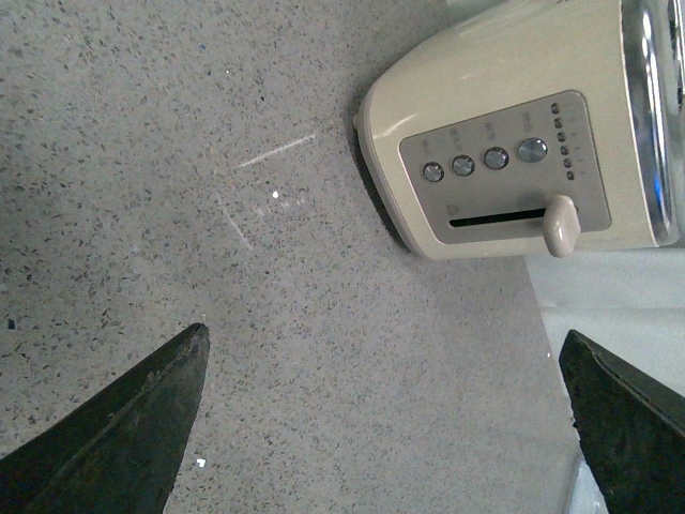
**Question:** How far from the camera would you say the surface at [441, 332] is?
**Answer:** Approximately 39.0 cm.

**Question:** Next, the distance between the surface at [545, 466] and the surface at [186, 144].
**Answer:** I'd say 61.1 cm.

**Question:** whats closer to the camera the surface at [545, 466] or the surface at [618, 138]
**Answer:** Pretty sure it's the surface at [618, 138].

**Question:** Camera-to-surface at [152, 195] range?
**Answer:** Estimated at 19.8 cm.

